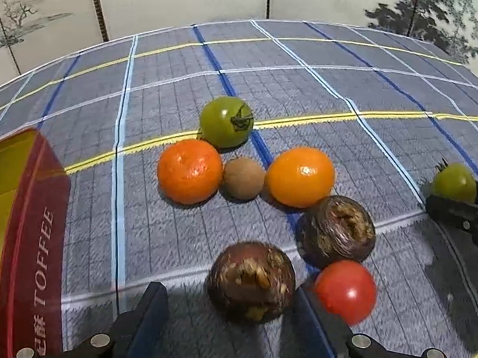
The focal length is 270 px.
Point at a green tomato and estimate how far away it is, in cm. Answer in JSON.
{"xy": [224, 118], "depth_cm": 16.4}
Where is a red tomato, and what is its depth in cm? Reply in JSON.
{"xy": [343, 287], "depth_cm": 10.1}
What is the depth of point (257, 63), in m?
0.27
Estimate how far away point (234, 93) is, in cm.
23.2
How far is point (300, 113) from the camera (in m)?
0.21
